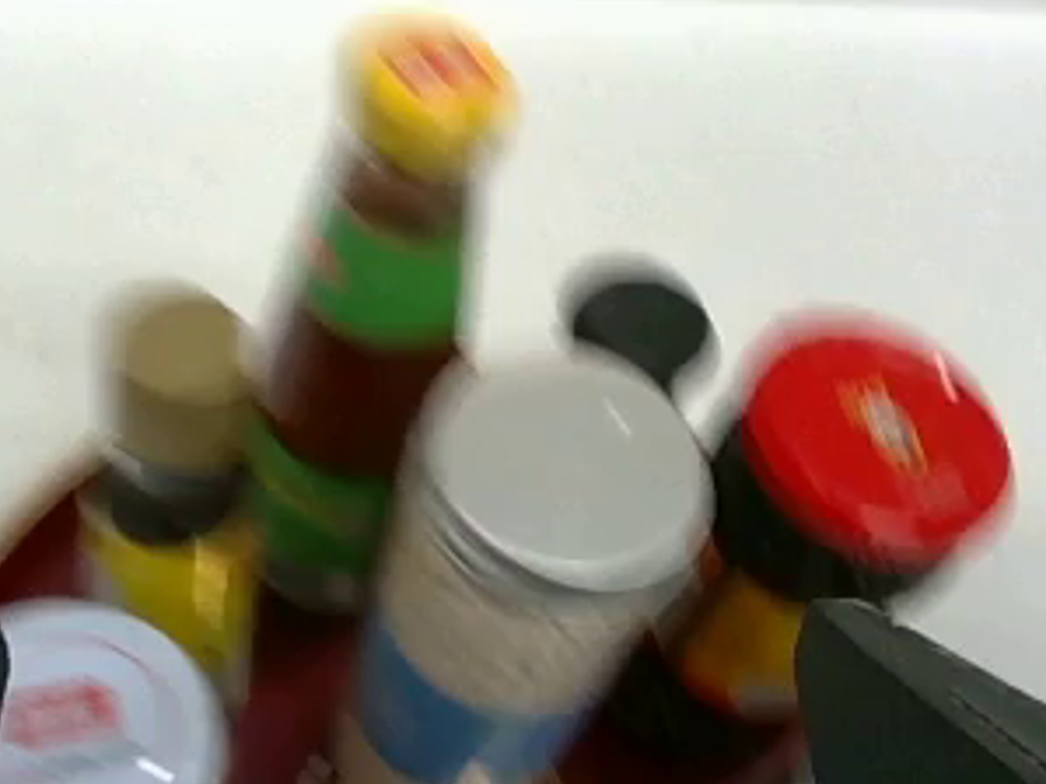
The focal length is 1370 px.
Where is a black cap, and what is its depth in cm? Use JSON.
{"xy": [638, 313], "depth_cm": 36.3}
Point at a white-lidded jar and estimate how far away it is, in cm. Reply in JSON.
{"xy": [106, 761], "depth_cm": 27.7}
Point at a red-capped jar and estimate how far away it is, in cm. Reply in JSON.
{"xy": [862, 463], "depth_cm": 30.9}
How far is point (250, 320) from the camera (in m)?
0.48
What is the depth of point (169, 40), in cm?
55.6
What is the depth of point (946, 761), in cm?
10.6
